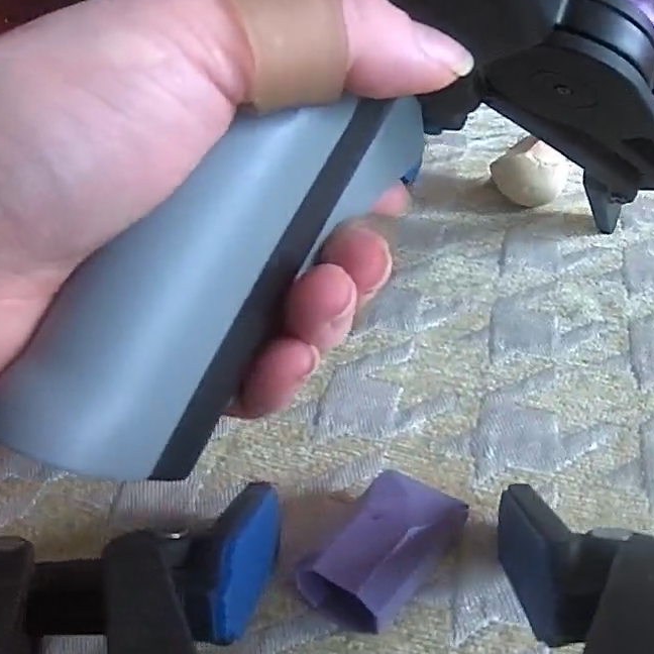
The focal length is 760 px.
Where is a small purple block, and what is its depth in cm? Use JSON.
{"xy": [380, 561], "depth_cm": 14.6}
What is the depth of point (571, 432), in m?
0.195
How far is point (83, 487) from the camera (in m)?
0.184
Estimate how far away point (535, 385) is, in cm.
21.1
